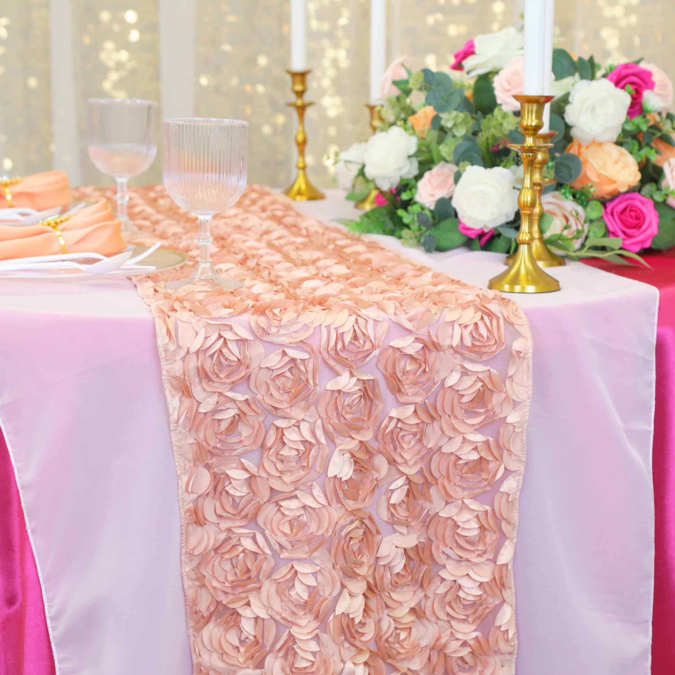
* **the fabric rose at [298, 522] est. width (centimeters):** 6.5
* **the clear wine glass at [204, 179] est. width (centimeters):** 7.7
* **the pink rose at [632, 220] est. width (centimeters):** 6.7
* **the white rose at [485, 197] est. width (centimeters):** 7.6
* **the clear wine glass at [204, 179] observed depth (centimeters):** 107.9
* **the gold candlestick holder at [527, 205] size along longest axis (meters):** 0.191
